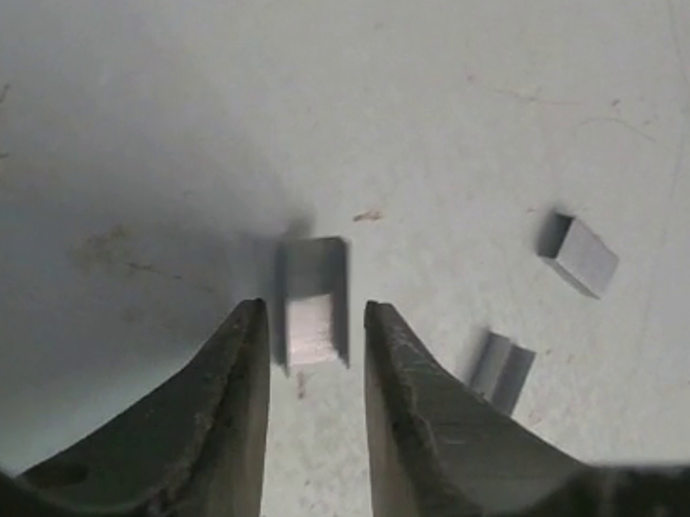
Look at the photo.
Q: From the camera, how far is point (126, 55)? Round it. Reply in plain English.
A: It's 5in away.
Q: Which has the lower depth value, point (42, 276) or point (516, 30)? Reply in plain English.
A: point (42, 276)
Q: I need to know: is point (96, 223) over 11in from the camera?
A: no
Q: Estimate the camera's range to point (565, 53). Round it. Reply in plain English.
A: About 8in.
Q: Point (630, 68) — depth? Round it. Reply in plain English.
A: About 9in.
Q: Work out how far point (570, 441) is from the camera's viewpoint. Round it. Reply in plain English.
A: It's about 9in away.
